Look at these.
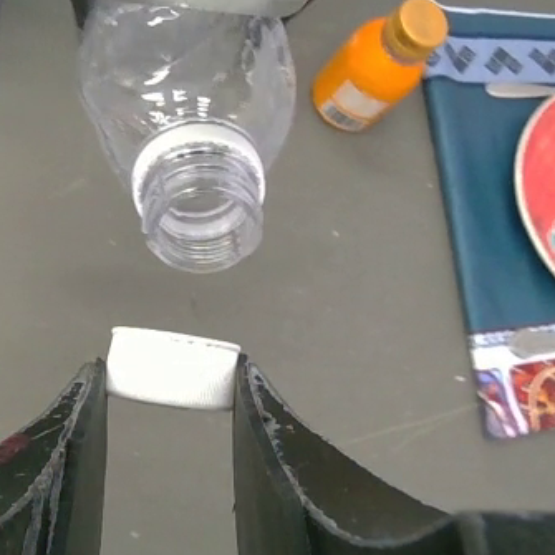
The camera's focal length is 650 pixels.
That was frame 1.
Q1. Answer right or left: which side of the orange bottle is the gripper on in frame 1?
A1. left

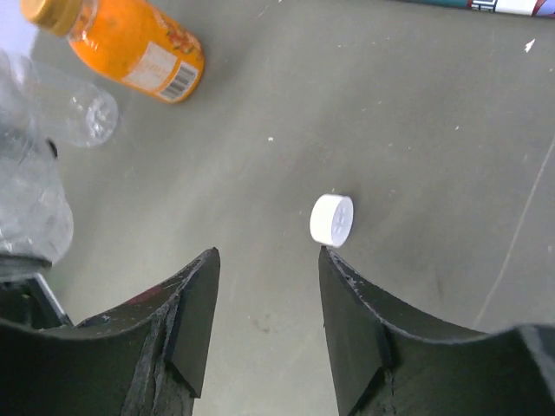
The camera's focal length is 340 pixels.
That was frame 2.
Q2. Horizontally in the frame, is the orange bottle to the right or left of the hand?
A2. left

